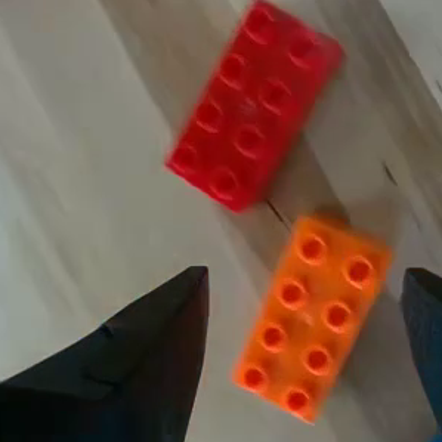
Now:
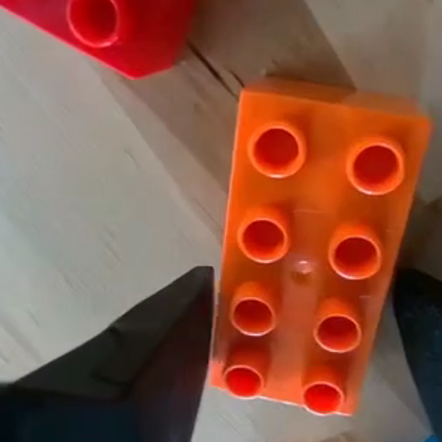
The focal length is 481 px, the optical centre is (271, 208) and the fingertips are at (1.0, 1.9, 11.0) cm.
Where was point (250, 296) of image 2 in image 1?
[275, 326]
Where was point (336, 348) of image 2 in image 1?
[315, 370]
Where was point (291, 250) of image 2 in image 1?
[304, 305]
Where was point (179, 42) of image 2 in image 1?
[262, 198]
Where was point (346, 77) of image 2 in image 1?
[349, 222]
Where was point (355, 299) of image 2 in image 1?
[331, 343]
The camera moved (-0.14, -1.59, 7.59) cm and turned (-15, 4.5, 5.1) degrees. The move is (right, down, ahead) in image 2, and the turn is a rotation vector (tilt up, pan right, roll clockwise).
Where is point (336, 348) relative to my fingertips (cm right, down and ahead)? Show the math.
Match in image 1: (315, 370)
Lens distortion: small
Corrected for the turn = (315, 370) rotated by (15, -4.5, -5.1) degrees = (284, 235)
Disparity in y = 235 - 348 = -113 px
Pixels from centre = 235 - 208 = 27 px
Depth = (focal length * move down - pixels from centre * move ahead) / disparity = (481 * (-1.59) - 27 * 7.59) / (-113) = (-764.79 - 204.93) / (-113) = -969.72 / (-113) = 8.6 cm
Right of the camera = (x - centre x) * depth / focal length = (336 - 271) * 8.6 / 481 = 1.2 cm
Down from the camera = (y - centre y) * depth / focal length = (348 - 208) * 8.6 / 481 = 2.5 cm
From the fingertips = (right, down, depth) - fingertips = (1.2, 2.5, 8.6) - (1.0, 1.9, 11.0) = (0.2, 0.6, -2.4) cm
Between the fingers? yes
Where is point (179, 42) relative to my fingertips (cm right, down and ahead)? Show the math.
Match in image 1: (262, 198)
Lens distortion: small
Corrected for the turn = (262, 198) rotated by (15, -4.5, -5.1) degrees = (216, 71)
Disparity in x = 216 - 179 = 37 px
Pixels from centre = 216 - 271 = -55 px
Depth = (focal length * move right - pixels from centre * move ahead) / disparity = (481 * (-0.14) - (-55) * 7.59) / 37 = (-67.34 - (-417.45)) / 37 = 350.11 / 37 = 9.5 cm
Right of the camera = (x - centre x) * depth / focal length = (179 - 271) * 9.5 / 481 = -1.8 cm
Down from the camera = (y - centre y) * depth / focal length = (42 - 208) * 9.5 / 481 = -3.3 cm
From the fingertips = (right, down, depth) - fingertips = (-1.8, -3.3, 9.5) - (1.0, 1.9, 11.0) = (-2.8, -5.2, -1.5) cm
Between the fingers? no
